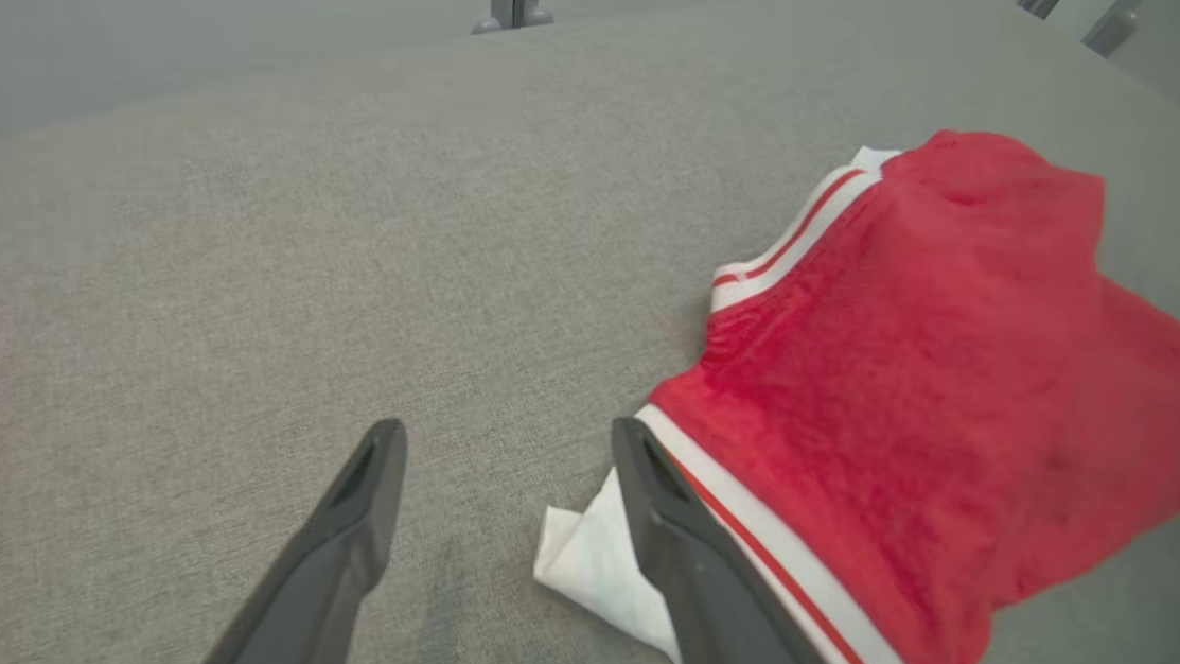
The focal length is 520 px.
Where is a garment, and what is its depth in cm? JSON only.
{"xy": [923, 424], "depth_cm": 15.4}
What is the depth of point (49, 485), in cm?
18.3
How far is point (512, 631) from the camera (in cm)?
17.1
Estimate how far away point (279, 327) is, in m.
0.217
